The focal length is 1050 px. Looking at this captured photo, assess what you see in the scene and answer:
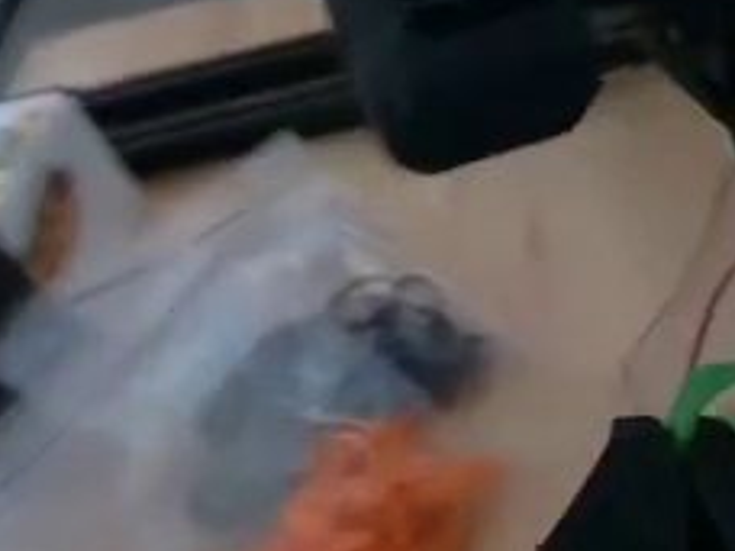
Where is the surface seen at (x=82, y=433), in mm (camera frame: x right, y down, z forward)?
(-97, 56, 396)

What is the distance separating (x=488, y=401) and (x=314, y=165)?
0.19 meters

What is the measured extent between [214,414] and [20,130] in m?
0.20

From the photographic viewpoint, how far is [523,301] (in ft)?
1.43

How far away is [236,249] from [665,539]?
403 mm

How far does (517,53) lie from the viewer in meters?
0.14

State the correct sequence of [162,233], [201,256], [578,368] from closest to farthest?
[578,368] < [201,256] < [162,233]

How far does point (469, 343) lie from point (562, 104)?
10.78 inches

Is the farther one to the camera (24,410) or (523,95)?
(24,410)

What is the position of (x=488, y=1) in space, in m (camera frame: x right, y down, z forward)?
(0.017, -0.038, 0.146)

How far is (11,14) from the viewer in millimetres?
2643

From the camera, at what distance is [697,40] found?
16.3 centimetres

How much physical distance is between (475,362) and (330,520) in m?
0.10

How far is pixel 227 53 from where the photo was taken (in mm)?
626

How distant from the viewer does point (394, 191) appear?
1.696 ft

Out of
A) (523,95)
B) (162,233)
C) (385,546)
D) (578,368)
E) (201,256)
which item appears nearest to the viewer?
(523,95)

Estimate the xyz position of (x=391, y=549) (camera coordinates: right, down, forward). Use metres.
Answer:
(0.009, 0.089, 0.345)

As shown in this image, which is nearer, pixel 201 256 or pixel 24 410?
pixel 24 410

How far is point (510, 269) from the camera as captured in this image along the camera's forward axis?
0.45m

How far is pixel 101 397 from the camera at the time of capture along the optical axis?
40.9 centimetres

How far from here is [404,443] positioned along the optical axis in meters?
0.37

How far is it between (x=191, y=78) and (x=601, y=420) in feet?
1.11

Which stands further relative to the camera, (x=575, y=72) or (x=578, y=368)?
(x=578, y=368)
